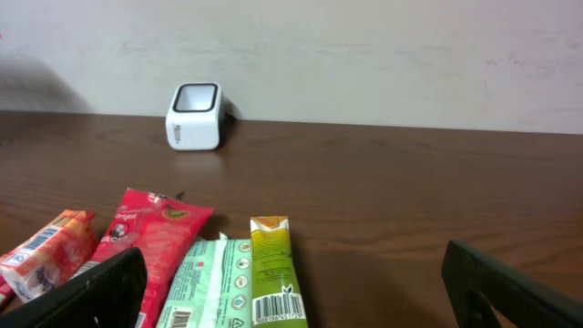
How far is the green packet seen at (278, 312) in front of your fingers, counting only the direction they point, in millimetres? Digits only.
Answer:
65
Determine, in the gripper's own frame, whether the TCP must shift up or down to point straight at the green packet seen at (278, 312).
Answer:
down
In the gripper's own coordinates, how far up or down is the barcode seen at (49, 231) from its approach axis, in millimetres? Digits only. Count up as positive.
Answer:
-100
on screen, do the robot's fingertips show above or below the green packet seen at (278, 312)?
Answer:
above
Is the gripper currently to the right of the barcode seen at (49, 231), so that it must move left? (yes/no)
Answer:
yes
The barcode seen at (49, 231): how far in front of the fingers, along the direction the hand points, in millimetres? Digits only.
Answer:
146
